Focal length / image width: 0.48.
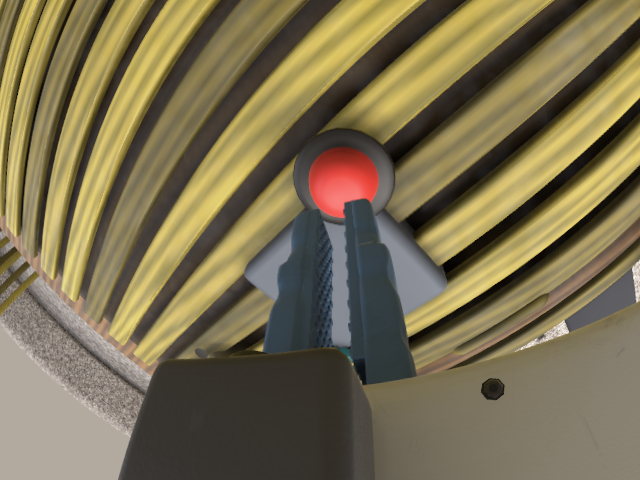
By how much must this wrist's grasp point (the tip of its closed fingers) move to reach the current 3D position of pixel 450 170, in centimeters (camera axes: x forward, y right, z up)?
(7.8, 9.7, 4.8)

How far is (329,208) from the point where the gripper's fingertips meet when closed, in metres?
0.056

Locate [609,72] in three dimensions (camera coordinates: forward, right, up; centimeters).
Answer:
(14.4, 24.4, 14.1)

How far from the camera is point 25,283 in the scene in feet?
4.453

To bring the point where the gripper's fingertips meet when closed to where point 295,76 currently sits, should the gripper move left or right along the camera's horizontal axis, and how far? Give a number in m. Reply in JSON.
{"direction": "left", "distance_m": 0.021}

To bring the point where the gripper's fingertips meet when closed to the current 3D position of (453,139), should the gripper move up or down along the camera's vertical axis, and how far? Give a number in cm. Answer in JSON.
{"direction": "up", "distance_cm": 6.9}

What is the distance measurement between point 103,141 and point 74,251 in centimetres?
19.5

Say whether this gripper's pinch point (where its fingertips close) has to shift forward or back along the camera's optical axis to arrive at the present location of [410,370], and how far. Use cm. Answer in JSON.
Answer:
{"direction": "back", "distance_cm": 7.5}

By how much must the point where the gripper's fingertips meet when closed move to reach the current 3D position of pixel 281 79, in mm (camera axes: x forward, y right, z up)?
(62, -31, 111)

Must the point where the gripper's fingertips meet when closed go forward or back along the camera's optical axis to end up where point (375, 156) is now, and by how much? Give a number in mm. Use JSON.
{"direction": "forward", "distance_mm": 56}

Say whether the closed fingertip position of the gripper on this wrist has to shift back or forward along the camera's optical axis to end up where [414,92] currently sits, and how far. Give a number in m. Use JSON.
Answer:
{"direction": "forward", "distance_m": 0.053}

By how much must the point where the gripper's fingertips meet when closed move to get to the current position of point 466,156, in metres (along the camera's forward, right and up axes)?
(0.070, 0.108, 0.058)

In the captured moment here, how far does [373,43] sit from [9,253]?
2.515 metres

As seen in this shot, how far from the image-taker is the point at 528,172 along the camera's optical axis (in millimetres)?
202

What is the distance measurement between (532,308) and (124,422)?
3.138 m

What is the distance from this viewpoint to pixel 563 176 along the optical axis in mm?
217

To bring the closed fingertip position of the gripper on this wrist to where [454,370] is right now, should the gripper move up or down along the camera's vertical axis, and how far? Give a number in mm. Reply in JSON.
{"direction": "down", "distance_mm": 30}

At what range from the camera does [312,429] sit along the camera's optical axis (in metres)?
0.027

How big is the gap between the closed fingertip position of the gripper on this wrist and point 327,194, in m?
0.054

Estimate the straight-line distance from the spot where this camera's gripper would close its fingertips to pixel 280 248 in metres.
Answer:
0.123
